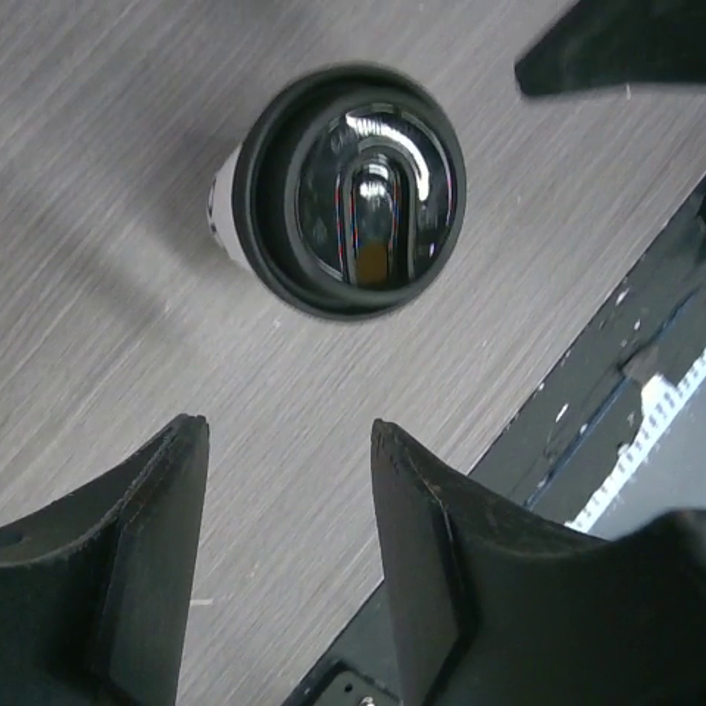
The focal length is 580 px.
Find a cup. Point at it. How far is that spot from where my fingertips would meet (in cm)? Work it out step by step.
Where the fingertips would meet: pixel (286, 427), depth ≈ 14.9 cm
Cup: pixel (336, 202), depth ≈ 18.8 cm
Ahead = object depth - fingertip depth = 18.8 - 14.9 = 3.9 cm
Right of the fingertips ≈ 1.5 cm
Down from the fingertips ≈ -6.8 cm
Distance = sqrt(ahead^2 + right^2 + down^2) = sqrt(3.9^2 + 1.5^2 + (-6.8)^2) = 8.0 cm
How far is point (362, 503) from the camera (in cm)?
36.4
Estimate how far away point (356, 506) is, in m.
0.363
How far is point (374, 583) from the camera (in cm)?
37.9
